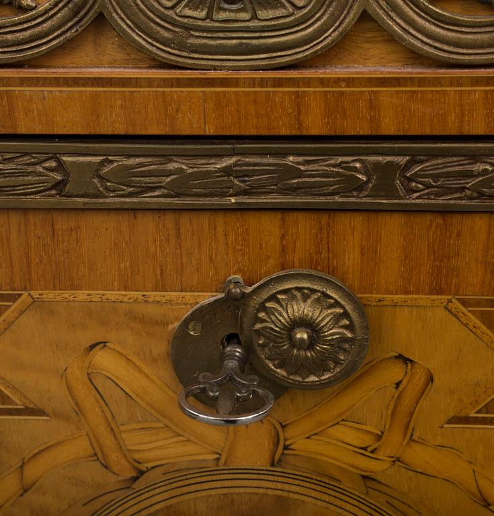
Query: Guess how far the brass keyhole escutcheon is from the lens.
(A) 18.4 cm
(B) 27.7 cm
(C) 12.2 cm
Result: (B)
Query: Could you estimate how far the flower rosette ornament located at (304, 336) is from the camera?
(A) 48.0 cm
(B) 85.1 cm
(C) 27.1 cm
Result: (C)
Query: depth of the spot at pixel (47, 172)
(A) 109.3 cm
(B) 27.2 cm
(C) 219.3 cm
(D) 54.5 cm
Result: (B)
